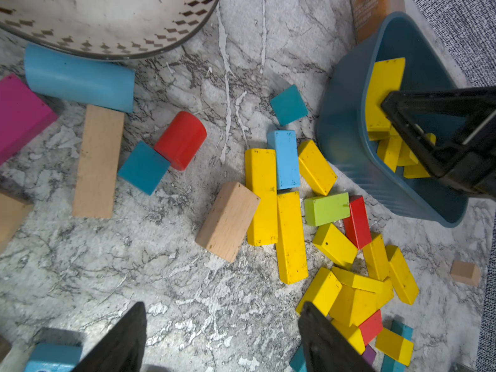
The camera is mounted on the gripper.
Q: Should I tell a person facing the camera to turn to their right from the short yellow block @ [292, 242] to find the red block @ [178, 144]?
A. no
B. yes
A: B
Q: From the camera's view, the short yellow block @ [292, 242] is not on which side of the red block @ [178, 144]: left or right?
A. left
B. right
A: A
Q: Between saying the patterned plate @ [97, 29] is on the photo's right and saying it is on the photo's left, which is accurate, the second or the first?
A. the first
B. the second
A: B
